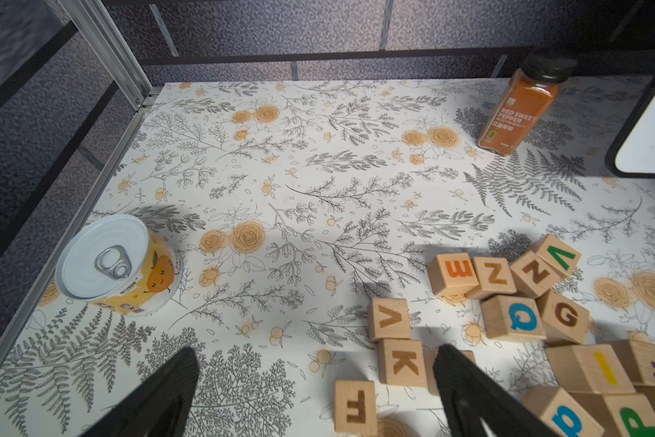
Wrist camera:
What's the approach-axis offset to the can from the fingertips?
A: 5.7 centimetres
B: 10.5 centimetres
B: 10.5 centimetres
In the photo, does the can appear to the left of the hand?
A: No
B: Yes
B: Yes
